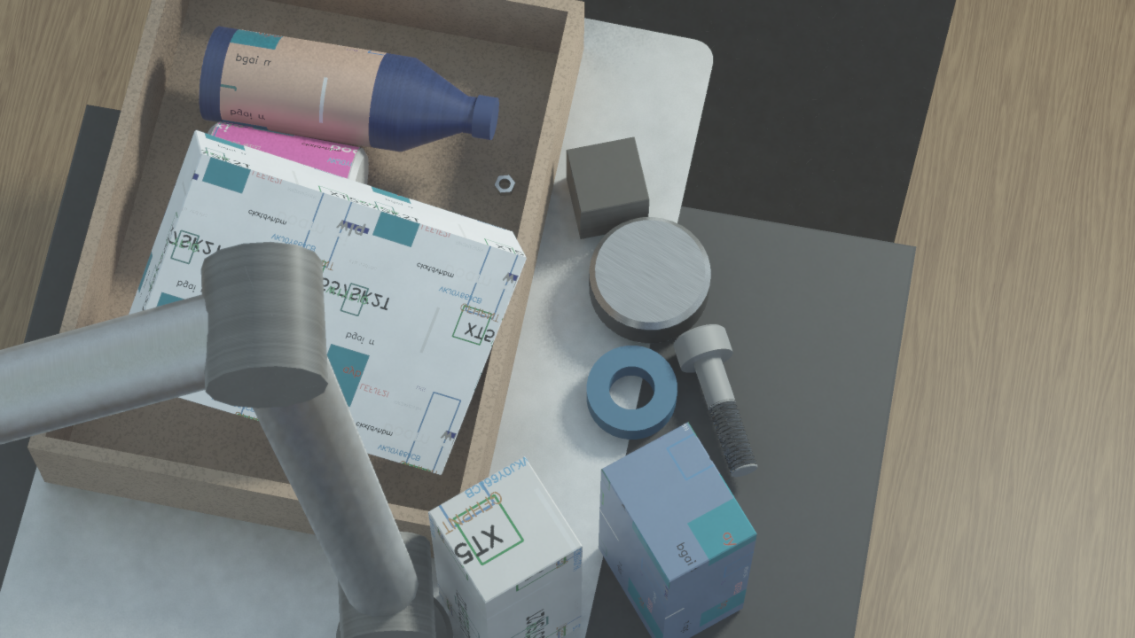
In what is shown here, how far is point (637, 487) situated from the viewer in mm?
2011

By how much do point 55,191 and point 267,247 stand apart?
1771 mm

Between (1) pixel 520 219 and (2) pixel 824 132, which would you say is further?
(2) pixel 824 132

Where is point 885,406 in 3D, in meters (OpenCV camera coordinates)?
(0.222, 0.061, 2.216)

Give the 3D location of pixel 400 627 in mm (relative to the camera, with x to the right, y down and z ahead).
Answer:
(-104, 193, 1982)

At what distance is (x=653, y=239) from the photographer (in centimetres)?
222.2

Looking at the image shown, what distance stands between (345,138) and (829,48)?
2.044 feet

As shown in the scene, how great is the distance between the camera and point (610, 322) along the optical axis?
2.22 metres

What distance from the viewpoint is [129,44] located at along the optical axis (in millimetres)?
3334

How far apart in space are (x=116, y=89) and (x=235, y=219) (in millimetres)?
1311

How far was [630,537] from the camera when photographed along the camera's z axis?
2037 mm

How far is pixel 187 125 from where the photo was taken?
7.506ft

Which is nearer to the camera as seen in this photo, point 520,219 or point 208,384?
point 208,384

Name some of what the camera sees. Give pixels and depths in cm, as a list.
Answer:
- box [380, 285]: 207.5 cm
- bolt [708, 364]: 219.6 cm

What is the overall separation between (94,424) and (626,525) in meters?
0.41

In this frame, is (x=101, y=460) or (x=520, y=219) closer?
(x=101, y=460)

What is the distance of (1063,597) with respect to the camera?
311.9cm

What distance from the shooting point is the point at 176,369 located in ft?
5.10
